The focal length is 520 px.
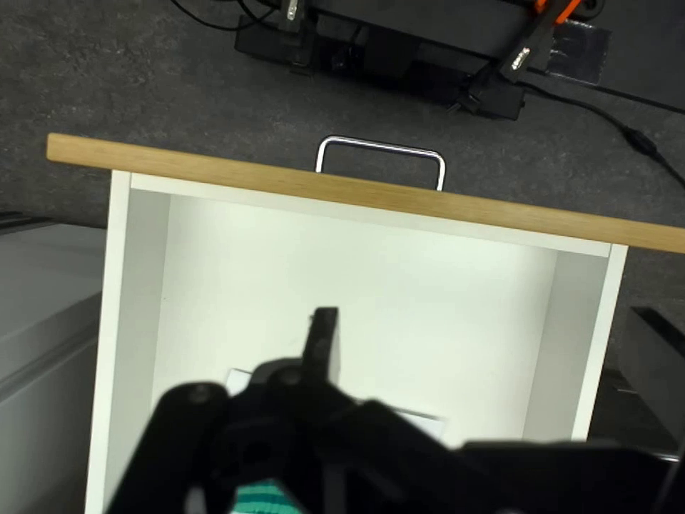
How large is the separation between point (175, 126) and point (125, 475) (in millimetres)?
1189

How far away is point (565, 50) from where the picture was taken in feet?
1.41

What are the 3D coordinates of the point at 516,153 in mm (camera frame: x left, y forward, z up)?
(-398, 1174, 236)

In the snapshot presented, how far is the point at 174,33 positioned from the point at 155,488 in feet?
4.07

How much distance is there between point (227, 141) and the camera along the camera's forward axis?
1.19 m

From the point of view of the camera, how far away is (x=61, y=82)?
117.9 centimetres

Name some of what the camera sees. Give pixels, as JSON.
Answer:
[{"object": "watermelon", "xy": [262, 499]}]

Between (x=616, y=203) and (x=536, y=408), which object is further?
(x=616, y=203)

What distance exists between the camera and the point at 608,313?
39.7 centimetres

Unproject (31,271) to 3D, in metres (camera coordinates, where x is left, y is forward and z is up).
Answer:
(0.408, 0.721, -0.019)

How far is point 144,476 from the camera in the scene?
8.9cm

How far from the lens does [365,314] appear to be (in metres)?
0.50

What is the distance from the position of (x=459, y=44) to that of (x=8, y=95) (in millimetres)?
1126

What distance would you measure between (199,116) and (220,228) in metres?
0.77

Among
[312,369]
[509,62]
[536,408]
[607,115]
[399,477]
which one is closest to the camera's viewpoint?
[399,477]

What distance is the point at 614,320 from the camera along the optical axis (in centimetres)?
122.0

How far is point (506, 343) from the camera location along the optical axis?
0.50 meters

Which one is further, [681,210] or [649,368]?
[681,210]
